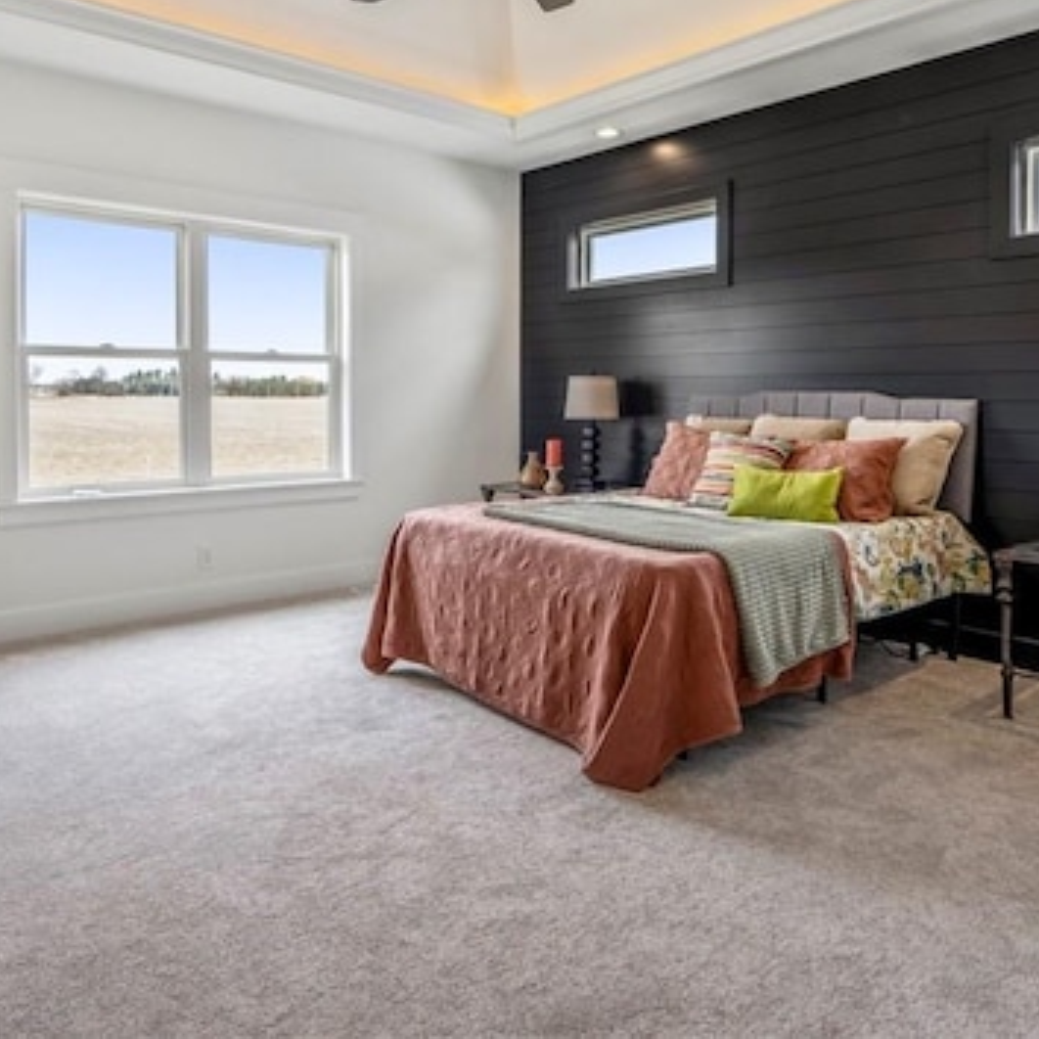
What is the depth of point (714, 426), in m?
4.742
